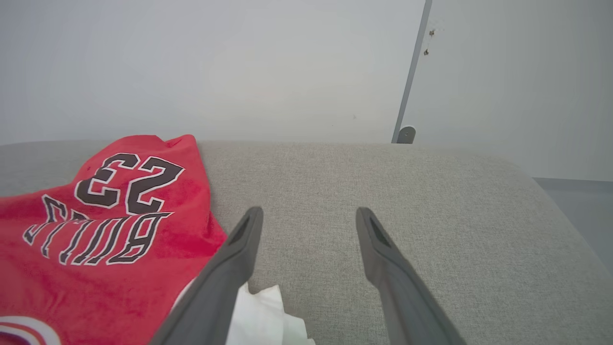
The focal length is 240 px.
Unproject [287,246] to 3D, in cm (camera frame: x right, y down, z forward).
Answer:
(-2.0, 5.6, 23.8)

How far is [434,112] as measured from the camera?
23.17 inches

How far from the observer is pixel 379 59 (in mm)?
466

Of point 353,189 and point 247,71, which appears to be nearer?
point 353,189

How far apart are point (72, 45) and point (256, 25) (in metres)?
0.407

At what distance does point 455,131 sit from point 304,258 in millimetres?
597

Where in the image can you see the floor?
[574,201]

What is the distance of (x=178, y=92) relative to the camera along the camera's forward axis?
0.535 m

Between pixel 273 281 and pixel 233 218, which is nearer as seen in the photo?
pixel 273 281

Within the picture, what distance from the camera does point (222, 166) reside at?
341mm

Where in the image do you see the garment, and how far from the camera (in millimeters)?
(96,240), 215 millimeters

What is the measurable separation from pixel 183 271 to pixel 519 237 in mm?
345

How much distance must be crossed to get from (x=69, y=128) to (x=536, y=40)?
3.769 ft

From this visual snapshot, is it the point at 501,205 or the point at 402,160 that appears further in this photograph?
the point at 402,160

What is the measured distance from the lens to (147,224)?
0.735 feet

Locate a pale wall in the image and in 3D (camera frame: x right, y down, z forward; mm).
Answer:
(239, 63), at (-141, -265, 485)

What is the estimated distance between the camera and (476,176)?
32.6 cm

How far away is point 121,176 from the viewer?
254mm

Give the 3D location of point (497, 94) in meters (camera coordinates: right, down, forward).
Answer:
(0.451, -0.228, 0.546)

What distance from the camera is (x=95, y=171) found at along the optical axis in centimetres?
26.0
